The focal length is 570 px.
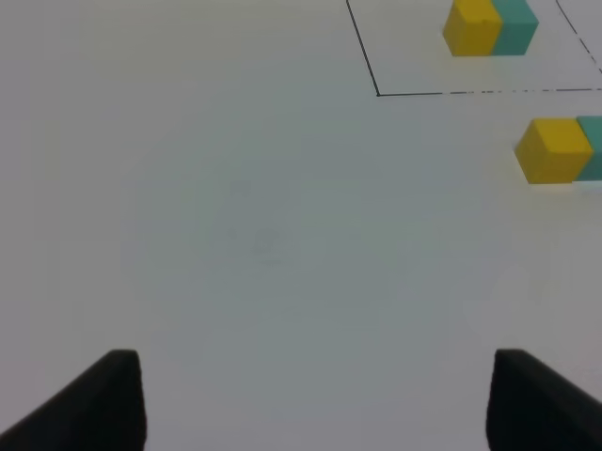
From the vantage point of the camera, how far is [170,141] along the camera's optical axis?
49.1 centimetres

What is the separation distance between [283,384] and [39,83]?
1.179ft

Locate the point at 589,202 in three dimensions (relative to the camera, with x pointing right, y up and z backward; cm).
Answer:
(24.0, 1.6, -47.9)

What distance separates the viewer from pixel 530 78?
577mm

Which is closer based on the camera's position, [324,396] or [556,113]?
[324,396]

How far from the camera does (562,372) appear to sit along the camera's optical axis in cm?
38.4

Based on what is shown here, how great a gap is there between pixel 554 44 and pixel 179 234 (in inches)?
17.78

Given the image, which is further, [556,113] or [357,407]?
[556,113]

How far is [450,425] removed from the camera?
35.7cm

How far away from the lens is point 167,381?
36.2cm

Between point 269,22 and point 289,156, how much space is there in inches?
7.70

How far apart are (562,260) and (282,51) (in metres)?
0.328

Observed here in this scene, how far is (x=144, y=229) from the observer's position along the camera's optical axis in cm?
43.3

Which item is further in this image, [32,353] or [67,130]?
[67,130]

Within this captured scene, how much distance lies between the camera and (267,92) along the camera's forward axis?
53.8 cm

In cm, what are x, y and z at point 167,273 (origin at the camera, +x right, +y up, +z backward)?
(-9.5, -3.7, -41.0)

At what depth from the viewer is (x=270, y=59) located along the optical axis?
0.569 metres

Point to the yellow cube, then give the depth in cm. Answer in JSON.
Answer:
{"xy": [553, 149], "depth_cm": 46.7}
